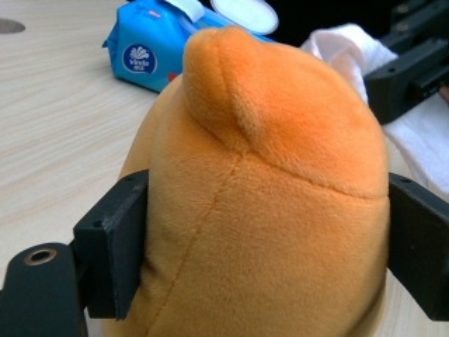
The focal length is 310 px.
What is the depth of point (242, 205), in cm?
6.7
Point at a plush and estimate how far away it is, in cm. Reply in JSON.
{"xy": [258, 148], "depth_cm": 6.7}
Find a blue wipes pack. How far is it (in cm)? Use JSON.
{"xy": [156, 24], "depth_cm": 28.2}
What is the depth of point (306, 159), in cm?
6.8
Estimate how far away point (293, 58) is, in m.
0.07
